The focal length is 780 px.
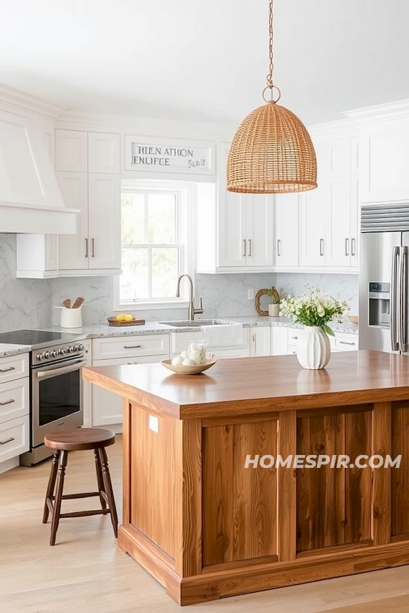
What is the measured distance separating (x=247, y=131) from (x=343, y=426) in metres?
1.47

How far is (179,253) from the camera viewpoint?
7426 millimetres

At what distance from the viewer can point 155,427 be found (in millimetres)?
3689

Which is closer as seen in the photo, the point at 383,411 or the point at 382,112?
the point at 383,411

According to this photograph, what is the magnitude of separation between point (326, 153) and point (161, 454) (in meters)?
3.91

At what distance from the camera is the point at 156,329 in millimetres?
6523

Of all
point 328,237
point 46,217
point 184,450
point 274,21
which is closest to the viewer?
point 184,450

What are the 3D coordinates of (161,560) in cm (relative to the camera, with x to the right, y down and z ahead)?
(-20, 118, 361)

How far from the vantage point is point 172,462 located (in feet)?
11.5

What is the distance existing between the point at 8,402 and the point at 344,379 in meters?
2.48

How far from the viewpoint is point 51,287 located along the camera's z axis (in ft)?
22.0

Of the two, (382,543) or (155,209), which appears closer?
(382,543)

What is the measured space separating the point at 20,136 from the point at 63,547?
3138 millimetres

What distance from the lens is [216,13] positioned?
3.95 m

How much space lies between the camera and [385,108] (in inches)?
234

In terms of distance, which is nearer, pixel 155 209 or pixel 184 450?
pixel 184 450

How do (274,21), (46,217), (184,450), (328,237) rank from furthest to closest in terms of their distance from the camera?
1. (328,237)
2. (46,217)
3. (274,21)
4. (184,450)

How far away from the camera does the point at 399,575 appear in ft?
12.2

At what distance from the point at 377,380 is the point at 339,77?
2.32 meters

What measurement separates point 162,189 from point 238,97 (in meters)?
1.68

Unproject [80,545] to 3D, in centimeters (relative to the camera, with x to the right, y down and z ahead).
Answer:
(-66, 126, 411)

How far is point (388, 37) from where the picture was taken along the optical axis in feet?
14.1

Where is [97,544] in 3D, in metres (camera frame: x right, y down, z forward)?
(-0.57, 1.27, 4.12)
